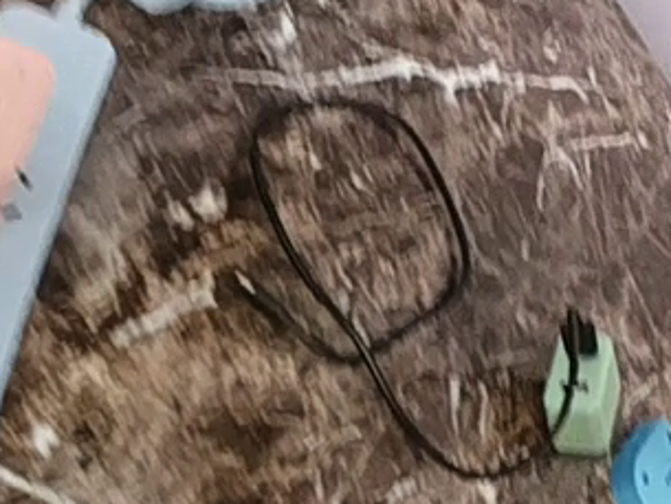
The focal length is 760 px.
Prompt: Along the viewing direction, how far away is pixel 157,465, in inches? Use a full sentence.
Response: Pixel 157,465 is at a depth of 9.1 inches.

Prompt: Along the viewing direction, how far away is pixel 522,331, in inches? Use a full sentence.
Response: Pixel 522,331 is at a depth of 13.8 inches.

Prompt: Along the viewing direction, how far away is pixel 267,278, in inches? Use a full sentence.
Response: Pixel 267,278 is at a depth of 11.1 inches.

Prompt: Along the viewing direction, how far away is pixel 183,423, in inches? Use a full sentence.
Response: Pixel 183,423 is at a depth of 9.5 inches.

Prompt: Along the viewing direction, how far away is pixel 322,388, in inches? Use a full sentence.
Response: Pixel 322,388 is at a depth of 10.9 inches.

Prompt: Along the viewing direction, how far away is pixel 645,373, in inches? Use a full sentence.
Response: Pixel 645,373 is at a depth of 15.7 inches.

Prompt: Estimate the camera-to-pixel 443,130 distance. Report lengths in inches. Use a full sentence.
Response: The camera sees pixel 443,130 at a depth of 14.8 inches.

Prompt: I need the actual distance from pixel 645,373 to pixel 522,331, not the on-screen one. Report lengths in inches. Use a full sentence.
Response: The Euclidean distance from pixel 645,373 to pixel 522,331 measures 4.1 inches.

